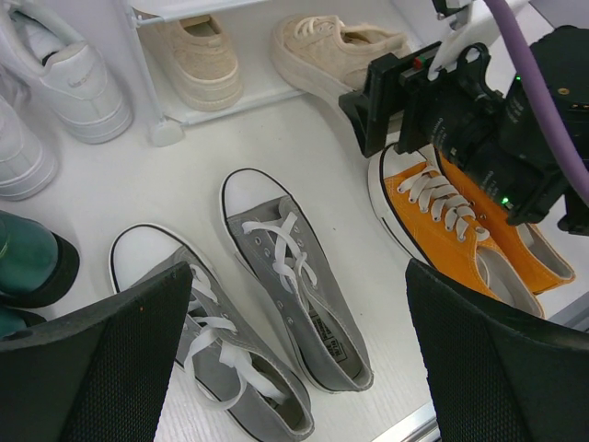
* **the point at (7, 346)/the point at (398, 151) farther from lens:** The point at (398, 151).
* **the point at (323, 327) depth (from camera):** 32.3 cm.
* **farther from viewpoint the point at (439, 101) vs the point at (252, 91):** The point at (252, 91).
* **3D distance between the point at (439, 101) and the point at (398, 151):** 6.4 cm.
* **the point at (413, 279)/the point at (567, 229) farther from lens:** The point at (567, 229).
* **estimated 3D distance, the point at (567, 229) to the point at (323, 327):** 20.4 cm.
